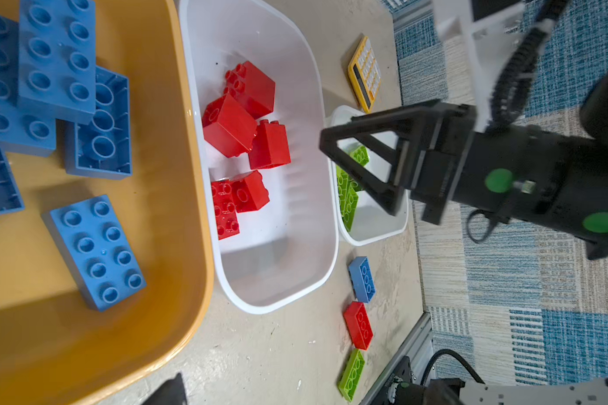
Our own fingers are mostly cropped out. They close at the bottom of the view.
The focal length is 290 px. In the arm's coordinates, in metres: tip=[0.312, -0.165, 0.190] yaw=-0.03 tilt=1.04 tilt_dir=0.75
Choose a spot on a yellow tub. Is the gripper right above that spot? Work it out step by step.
Yellow tub: pixel (12, 356)
Going straight down, the gripper lands at: (134, 350)
Error right in the picture ≈ -0.046 m
Error up in the picture ≈ -0.001 m
Picture right, in the arm's axes = (cos(yaw), sin(yaw)) = (cos(-0.03), sin(-0.03)) = (1.000, -0.030)
Picture up, in the arm's axes = (-sin(yaw), cos(yaw)) = (0.030, 1.000)
Move = error right * picture right + error up * picture up = -0.046 * (1.000, -0.030) + (-0.001) * (0.030, 1.000) = (-0.046, 0.000) m
Target = tip + move = (0.312, -0.165) + (-0.046, 0.000) = (0.266, -0.165) m
Length of the move = sqrt((-0.046)^2 + 0.000^2) = 0.046 m
Lined up (within 0.02 m)? 0.046 >= 0.02, so no
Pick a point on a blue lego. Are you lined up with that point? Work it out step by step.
Blue lego: pixel (85, 227)
Going straight down, the gripper lands at: (134, 350)
Error right in the picture ≈ -0.025 m
Error up in the picture ≈ 0.068 m
Picture right, in the arm's axes = (cos(yaw), sin(yaw)) = (cos(-0.03), sin(-0.03)) = (1.000, -0.030)
Picture up, in the arm's axes = (-sin(yaw), cos(yaw)) = (0.030, 1.000)
Move = error right * picture right + error up * picture up = -0.025 * (1.000, -0.030) + 0.068 * (0.030, 1.000) = (-0.023, 0.069) m
Target = tip + move = (0.312, -0.165) + (-0.023, 0.069) = (0.289, -0.096) m
Length of the move = sqrt((-0.023)^2 + 0.069^2) = 0.073 m
Lined up (within 0.02 m)? 0.073 >= 0.02, so no
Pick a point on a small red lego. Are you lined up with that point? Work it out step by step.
Small red lego: pixel (250, 85)
Going straight down, the gripper lands at: (134, 350)
Error right in the picture ≈ 0.086 m
Error up in the picture ≈ 0.213 m
Picture right, in the arm's axes = (cos(yaw), sin(yaw)) = (cos(-0.03), sin(-0.03)) = (1.000, -0.030)
Picture up, in the arm's axes = (-sin(yaw), cos(yaw)) = (0.030, 1.000)
Move = error right * picture right + error up * picture up = 0.086 * (1.000, -0.030) + 0.213 * (0.030, 1.000) = (0.092, 0.210) m
Target = tip + move = (0.312, -0.165) + (0.092, 0.210) = (0.404, 0.045) m
Length of the move = sqrt(0.092^2 + 0.210^2) = 0.229 m
Lined up (within 0.02 m)? 0.229 >= 0.02, so no
